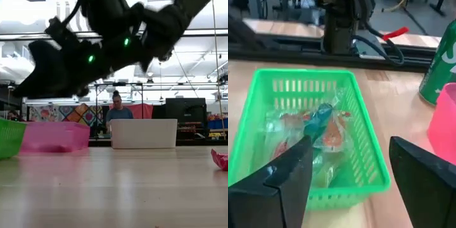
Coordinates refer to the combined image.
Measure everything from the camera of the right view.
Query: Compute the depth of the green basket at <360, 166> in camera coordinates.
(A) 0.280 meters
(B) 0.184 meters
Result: (B) 0.184 meters
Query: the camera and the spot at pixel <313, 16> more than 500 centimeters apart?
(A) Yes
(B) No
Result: (B) No
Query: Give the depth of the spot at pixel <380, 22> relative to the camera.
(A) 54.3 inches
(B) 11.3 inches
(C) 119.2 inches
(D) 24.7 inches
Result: (C) 119.2 inches
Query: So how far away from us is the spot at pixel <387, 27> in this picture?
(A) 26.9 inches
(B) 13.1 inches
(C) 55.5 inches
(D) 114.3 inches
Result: (D) 114.3 inches
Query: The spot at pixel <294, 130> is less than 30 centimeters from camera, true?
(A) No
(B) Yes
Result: (B) Yes
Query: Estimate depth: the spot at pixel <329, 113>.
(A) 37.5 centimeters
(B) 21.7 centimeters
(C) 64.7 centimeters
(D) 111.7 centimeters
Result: (B) 21.7 centimeters
